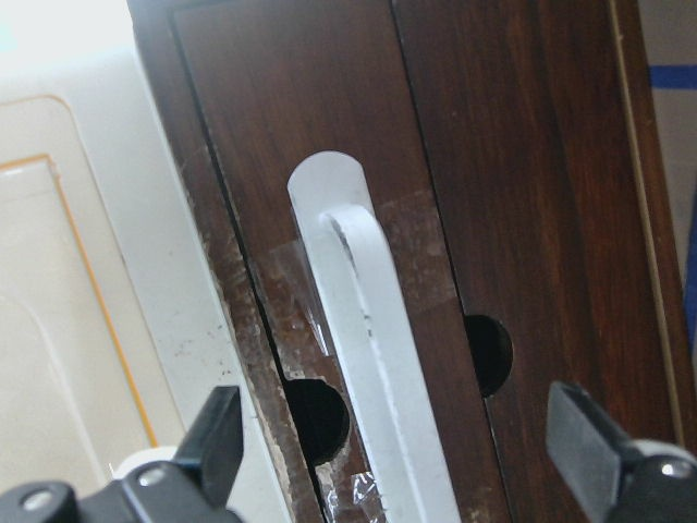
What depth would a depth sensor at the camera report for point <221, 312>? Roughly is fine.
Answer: 19 centimetres
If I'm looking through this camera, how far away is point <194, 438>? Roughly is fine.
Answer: 11 centimetres
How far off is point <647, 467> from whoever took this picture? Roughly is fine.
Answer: 10 centimetres
